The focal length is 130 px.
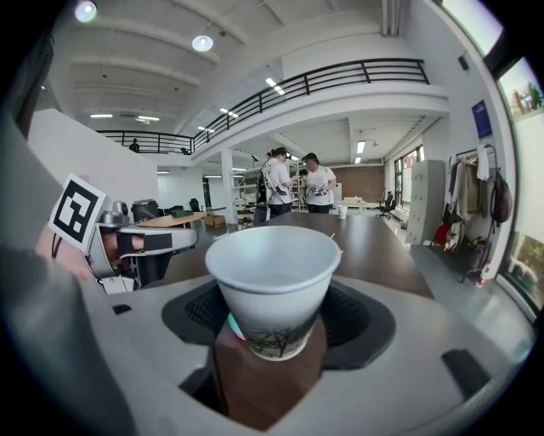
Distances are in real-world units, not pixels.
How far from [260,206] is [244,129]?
2430 mm

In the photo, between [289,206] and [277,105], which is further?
[277,105]

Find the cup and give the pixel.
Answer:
(274,272)

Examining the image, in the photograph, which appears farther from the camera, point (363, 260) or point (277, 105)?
point (277, 105)

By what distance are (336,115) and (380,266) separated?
258.7 centimetres

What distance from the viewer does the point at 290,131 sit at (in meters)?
3.148

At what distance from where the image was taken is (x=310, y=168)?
185.0cm

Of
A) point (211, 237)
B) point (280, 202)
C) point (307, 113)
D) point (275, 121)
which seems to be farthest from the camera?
point (211, 237)

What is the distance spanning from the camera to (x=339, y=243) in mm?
486

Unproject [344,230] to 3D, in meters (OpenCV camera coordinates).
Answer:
(0.372, 0.091, 0.619)

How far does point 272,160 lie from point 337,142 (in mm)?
3271

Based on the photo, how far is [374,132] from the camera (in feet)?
8.497

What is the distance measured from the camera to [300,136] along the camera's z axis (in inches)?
135.92

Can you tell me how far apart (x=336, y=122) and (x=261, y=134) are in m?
1.795

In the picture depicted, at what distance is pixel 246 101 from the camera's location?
9.244ft

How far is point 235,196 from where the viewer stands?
3914mm

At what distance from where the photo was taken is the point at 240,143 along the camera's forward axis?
10.506ft

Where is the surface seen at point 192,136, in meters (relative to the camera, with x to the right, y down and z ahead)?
(-3.533, -3.320, 4.552)
